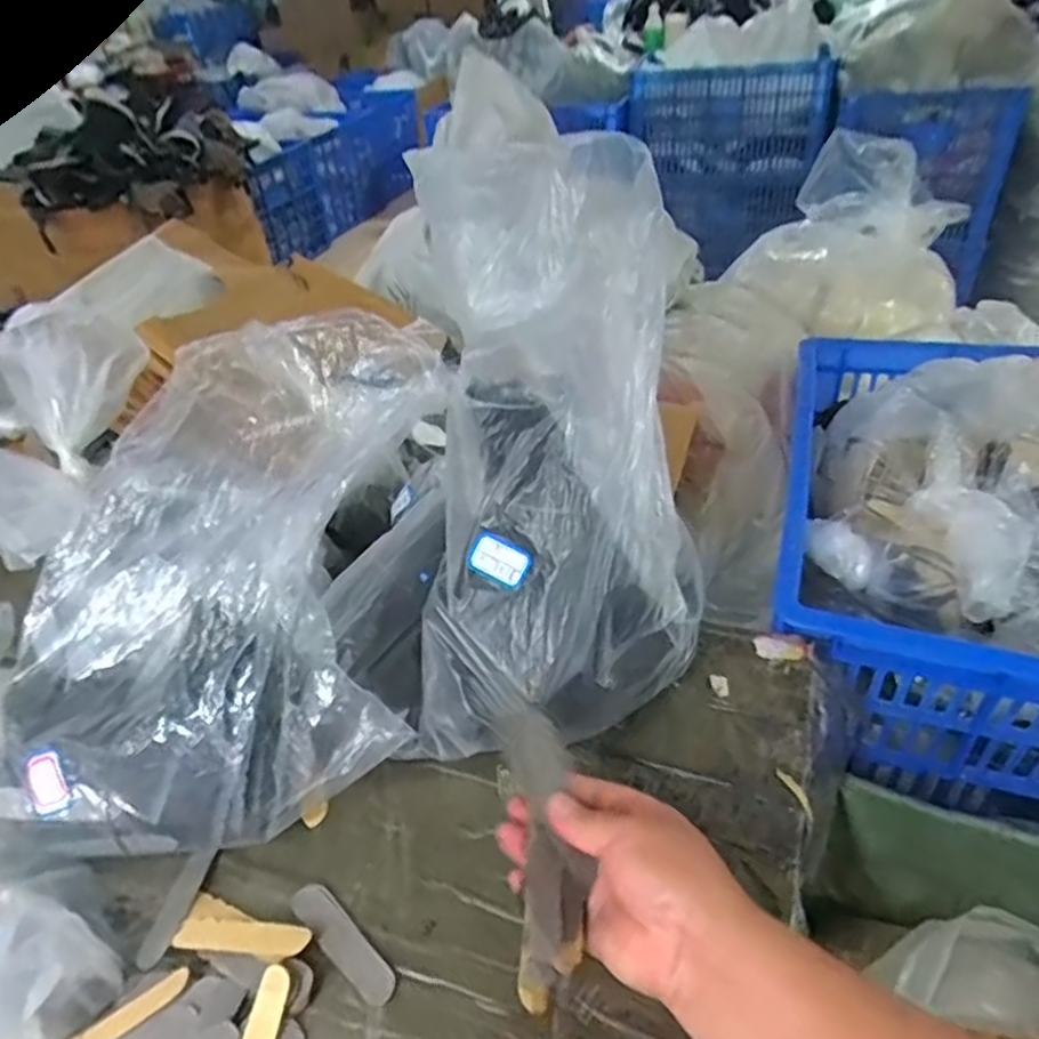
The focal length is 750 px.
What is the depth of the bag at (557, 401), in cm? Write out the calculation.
Endpoints: (473, 48), (464, 759)
Actual size ≈ 41.7 cm
Apparent size = √((473 − 464)² + (759 − 48)²) = 711 px
Distance from the camera = focal length × actual size / apparent size = 750 × 41.7 / 711 = 44.0 cm
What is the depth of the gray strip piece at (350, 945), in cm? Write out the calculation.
Endpoints: (300, 888), (390, 1000)
Actual size ≈ 8.2 cm
Apparent size = √((390 − 300)² + (1000 − 888)²) = 144 px
Distance from the camera = focal length × actual size / apparent size = 750 × 8.2 / 144 = 42.7 cm
